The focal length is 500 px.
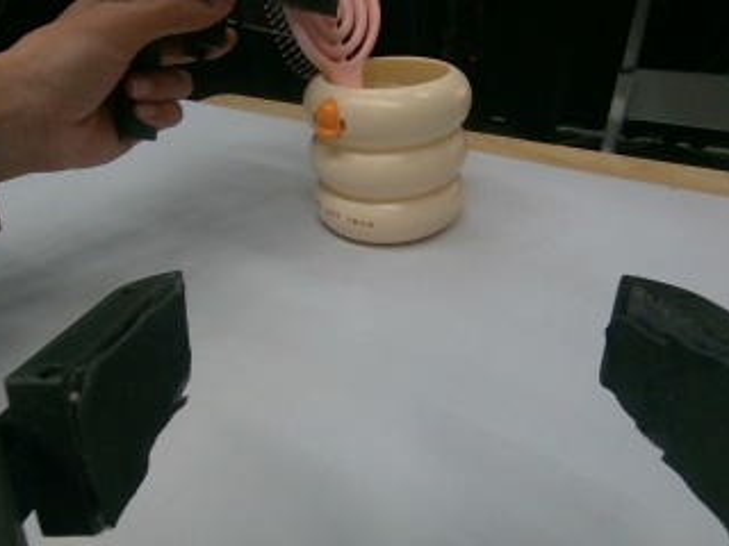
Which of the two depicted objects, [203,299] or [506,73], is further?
[506,73]

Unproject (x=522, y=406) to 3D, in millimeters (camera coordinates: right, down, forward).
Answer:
(68, 58, 216)

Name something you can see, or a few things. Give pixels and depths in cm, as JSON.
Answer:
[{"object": "brush", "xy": [342, 28], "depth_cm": 28.8}, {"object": "cup", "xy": [388, 146], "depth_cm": 28.4}]

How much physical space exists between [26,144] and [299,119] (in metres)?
0.362

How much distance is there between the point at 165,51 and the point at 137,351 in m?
0.254

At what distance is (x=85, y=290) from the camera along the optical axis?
0.988ft

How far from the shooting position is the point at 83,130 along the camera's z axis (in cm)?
26.0

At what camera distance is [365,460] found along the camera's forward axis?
19.7cm

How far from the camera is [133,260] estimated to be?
1.070 ft

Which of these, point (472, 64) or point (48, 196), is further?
point (472, 64)

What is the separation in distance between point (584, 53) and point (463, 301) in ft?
5.433

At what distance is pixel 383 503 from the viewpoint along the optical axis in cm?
18.2

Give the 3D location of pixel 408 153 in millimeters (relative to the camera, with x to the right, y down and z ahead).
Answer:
(26, -70, 291)

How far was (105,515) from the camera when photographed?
64mm

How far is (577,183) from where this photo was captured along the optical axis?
15.27 inches

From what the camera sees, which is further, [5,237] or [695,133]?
[695,133]

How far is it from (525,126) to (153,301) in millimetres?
1885

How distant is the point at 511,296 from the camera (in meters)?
0.277
